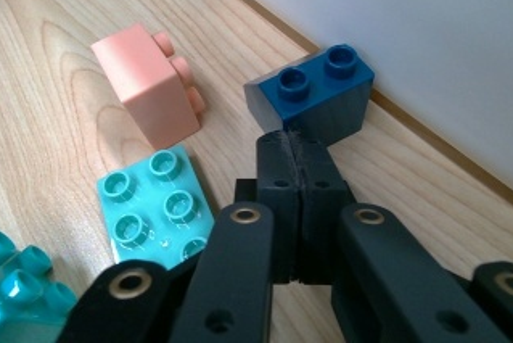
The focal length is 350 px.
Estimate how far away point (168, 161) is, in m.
0.117
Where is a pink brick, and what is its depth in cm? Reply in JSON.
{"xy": [147, 84], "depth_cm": 10.7}
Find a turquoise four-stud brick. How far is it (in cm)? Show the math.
Location: (156, 205)
Edge pixels: (108, 234), (203, 193)
Apparent size = √((203 - 108)² + (234 - 193)²) = 103 px
Actual size ≈ 3.0 cm
Depth = focal length × actual size / apparent size = 350 × 3.0 / 103 = 10.2 cm
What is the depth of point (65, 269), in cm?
11.3
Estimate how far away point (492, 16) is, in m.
0.072
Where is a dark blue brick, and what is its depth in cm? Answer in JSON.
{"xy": [312, 97], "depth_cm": 9.4}
